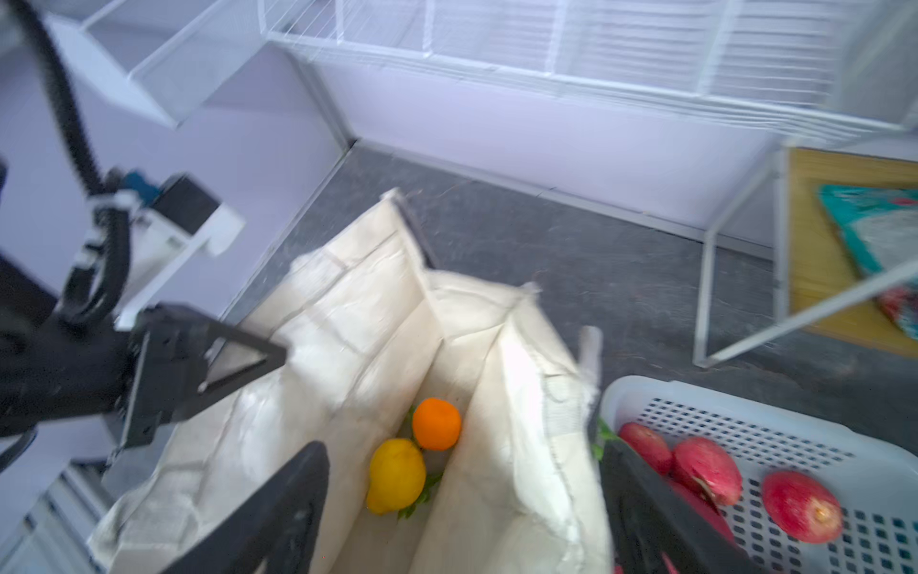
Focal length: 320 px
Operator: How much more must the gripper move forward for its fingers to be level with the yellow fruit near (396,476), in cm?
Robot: 16.6 centimetres
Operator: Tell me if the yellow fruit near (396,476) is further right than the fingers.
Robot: no
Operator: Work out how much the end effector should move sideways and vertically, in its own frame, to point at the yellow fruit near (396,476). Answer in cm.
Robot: left by 7.2 centimetres, down by 26.0 centimetres
